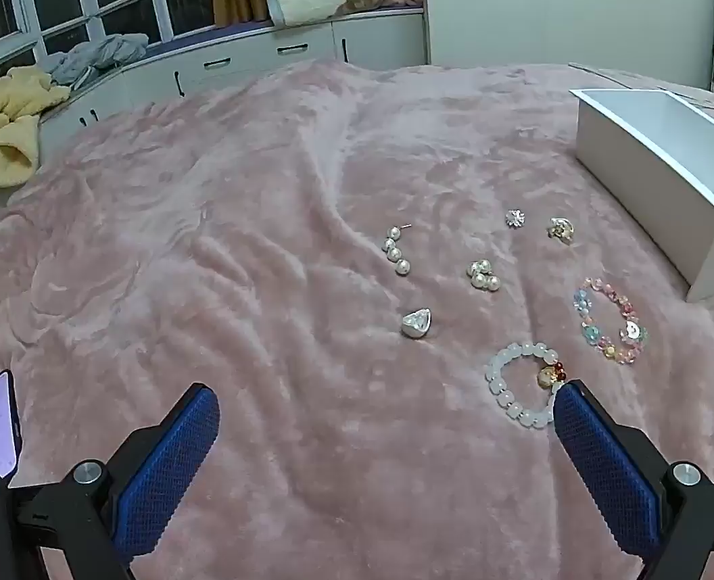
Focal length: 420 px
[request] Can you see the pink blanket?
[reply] yep
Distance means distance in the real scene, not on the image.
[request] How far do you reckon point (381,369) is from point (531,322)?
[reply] About 13 centimeters.
